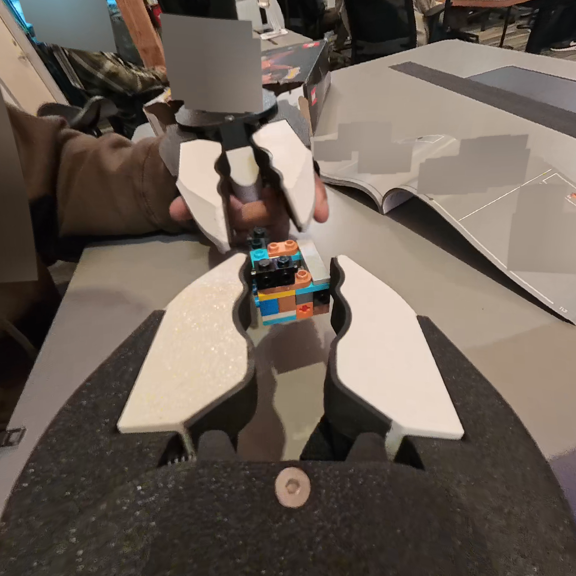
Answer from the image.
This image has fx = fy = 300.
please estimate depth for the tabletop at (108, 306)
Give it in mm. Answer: 282 millimeters
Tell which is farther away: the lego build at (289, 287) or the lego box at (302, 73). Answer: the lego box
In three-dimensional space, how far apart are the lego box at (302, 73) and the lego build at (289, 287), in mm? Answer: 435 millimeters
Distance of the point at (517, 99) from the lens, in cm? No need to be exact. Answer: 41 centimeters
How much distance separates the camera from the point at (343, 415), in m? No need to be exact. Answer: 0.07 meters
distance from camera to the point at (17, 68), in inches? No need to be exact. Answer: 109 inches
